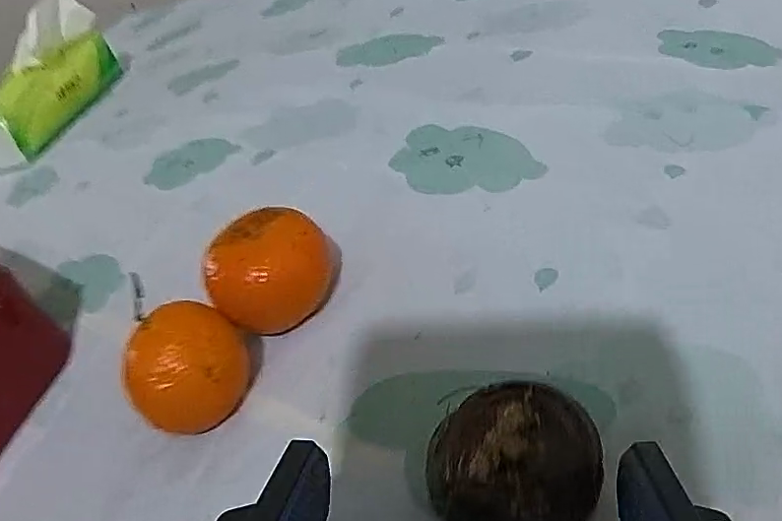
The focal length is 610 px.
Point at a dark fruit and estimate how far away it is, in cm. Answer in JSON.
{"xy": [514, 466], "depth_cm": 11.7}
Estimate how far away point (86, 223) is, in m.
0.286
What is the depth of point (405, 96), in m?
0.283
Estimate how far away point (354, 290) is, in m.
0.197
